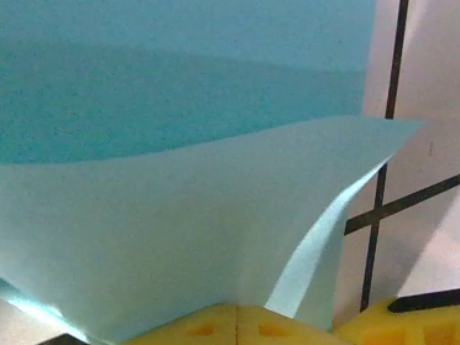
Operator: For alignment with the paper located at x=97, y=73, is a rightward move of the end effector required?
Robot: no
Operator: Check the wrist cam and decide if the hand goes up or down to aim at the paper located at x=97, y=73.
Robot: up
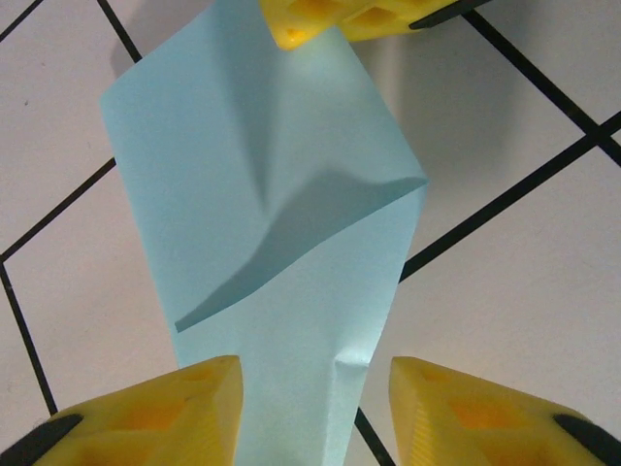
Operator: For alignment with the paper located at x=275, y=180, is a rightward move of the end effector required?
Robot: no
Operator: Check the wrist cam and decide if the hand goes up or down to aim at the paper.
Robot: up
